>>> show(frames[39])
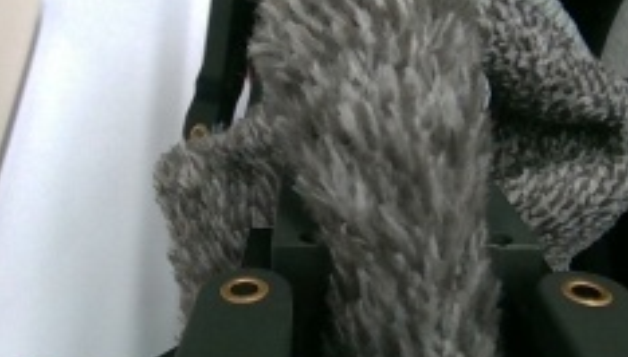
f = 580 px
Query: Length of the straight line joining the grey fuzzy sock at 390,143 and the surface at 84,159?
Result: 0.257 meters
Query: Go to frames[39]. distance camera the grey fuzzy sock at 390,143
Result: 0.077 meters
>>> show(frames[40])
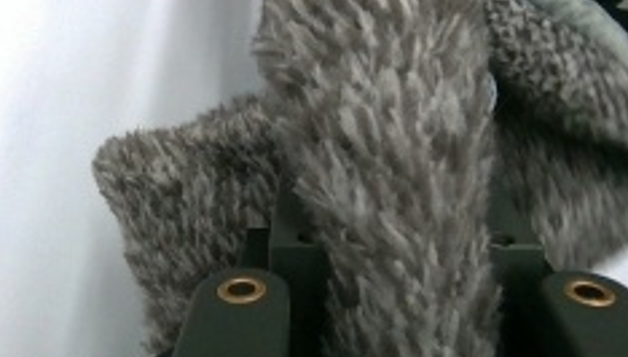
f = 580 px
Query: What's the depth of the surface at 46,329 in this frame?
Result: 0.174 meters
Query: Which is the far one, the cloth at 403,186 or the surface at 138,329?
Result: the surface at 138,329
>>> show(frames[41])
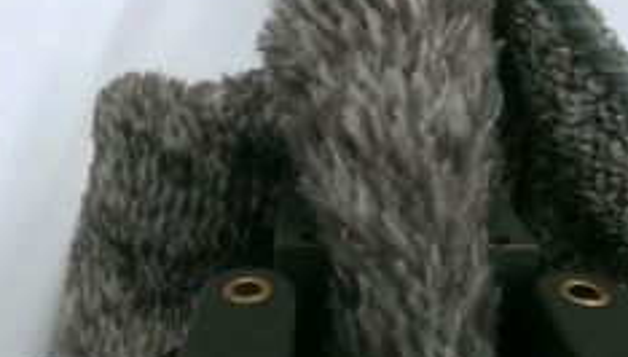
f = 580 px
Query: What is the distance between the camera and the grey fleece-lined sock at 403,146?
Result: 0.076 meters
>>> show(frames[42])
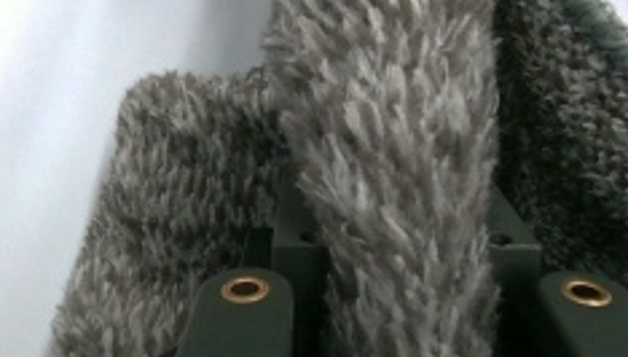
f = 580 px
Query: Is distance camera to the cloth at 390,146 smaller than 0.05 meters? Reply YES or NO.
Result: NO
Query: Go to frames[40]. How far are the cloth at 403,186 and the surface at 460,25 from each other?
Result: 0.025 meters
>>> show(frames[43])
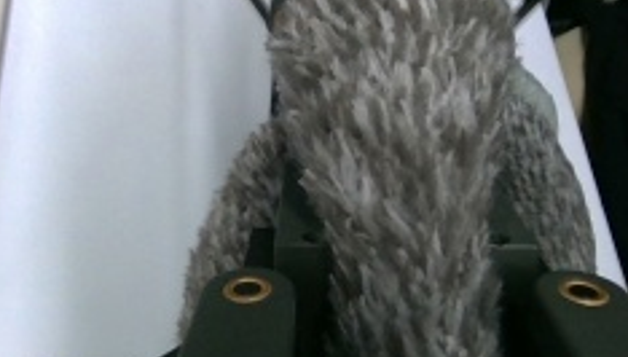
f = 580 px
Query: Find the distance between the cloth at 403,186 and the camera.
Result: 0.077 meters
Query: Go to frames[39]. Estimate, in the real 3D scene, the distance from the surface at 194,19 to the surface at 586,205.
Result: 0.282 meters
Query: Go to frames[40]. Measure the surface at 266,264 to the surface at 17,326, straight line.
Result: 0.121 meters
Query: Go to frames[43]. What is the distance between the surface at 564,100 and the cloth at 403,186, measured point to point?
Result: 0.227 meters
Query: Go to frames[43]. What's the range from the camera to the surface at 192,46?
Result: 0.285 meters
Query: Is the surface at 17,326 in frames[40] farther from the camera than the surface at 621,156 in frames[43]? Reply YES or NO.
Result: NO
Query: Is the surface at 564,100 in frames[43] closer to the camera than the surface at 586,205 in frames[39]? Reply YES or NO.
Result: NO
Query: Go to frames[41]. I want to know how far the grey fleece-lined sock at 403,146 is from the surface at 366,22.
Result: 0.019 meters
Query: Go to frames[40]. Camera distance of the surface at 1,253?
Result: 0.183 meters
